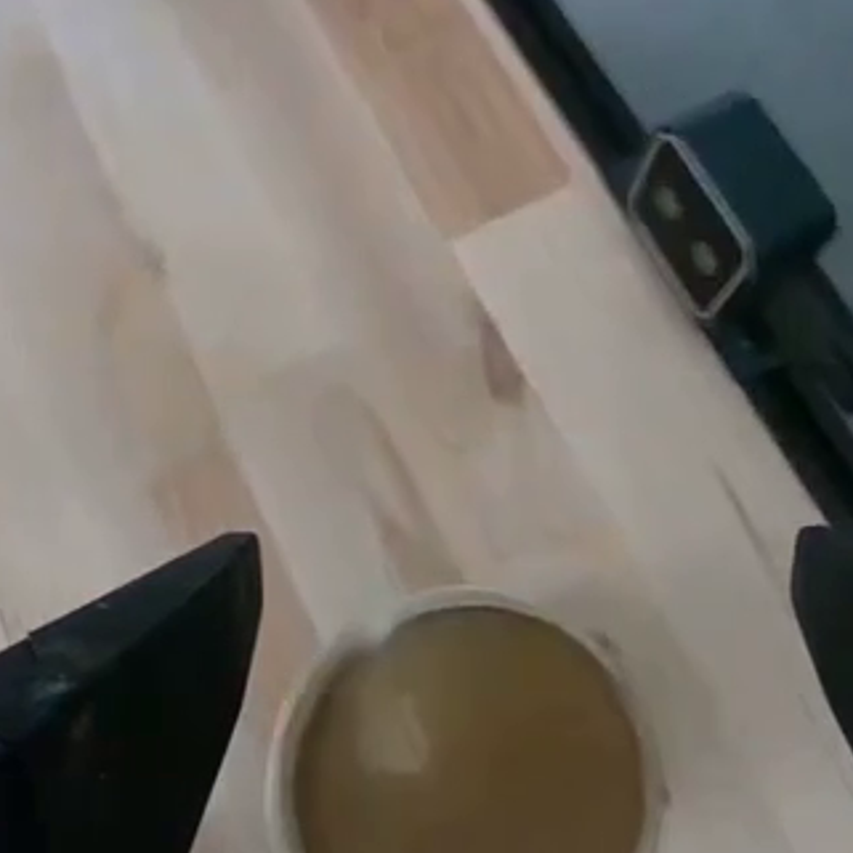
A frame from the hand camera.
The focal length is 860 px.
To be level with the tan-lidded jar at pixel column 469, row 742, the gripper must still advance 0.006 meters.
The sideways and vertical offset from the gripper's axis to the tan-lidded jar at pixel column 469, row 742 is 0.006 meters to the left and 0.033 meters down.
